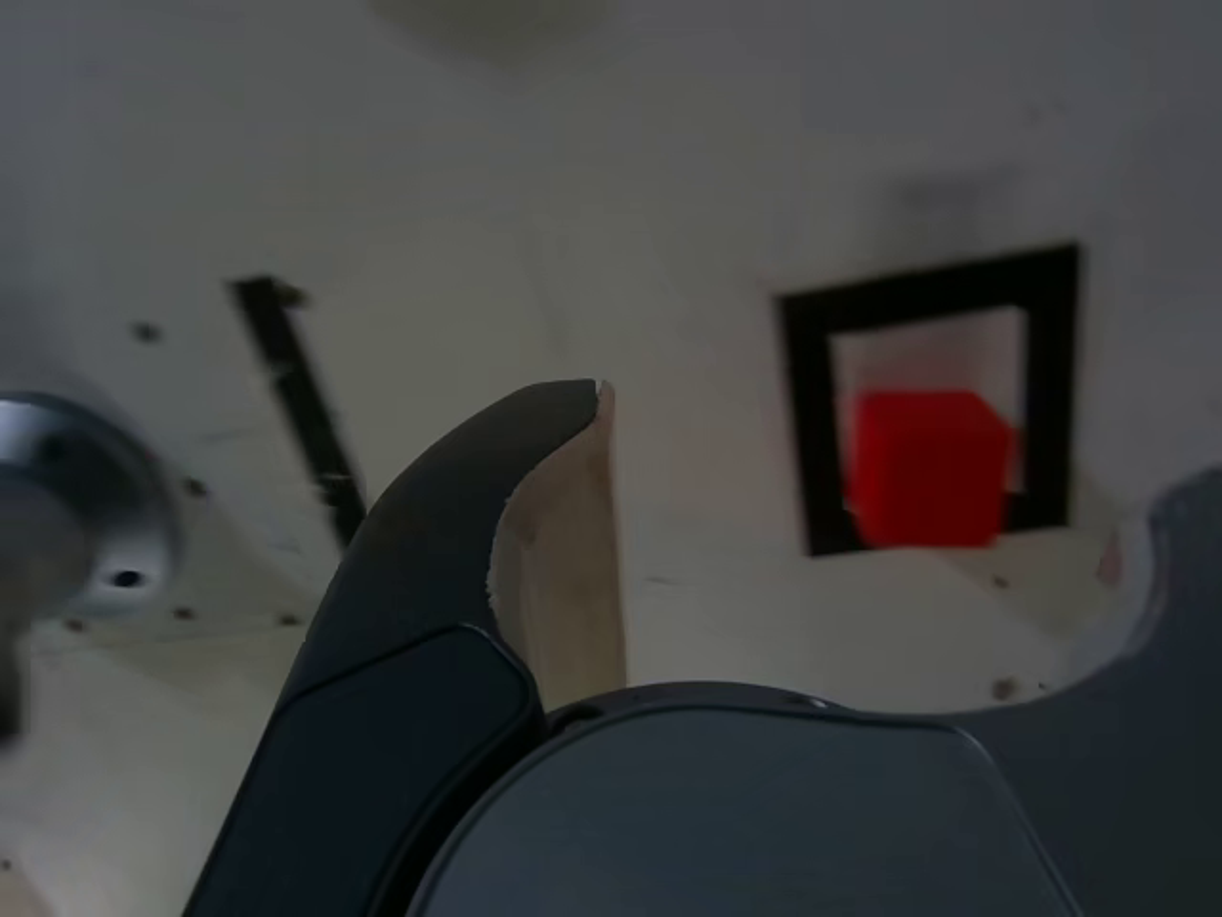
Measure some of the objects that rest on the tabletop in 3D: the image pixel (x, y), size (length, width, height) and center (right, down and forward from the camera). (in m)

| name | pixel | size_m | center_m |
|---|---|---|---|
| red cube | [928, 469] | [0.044, 0.043, 0.034] | [0.106, 0.001, 0.254] |

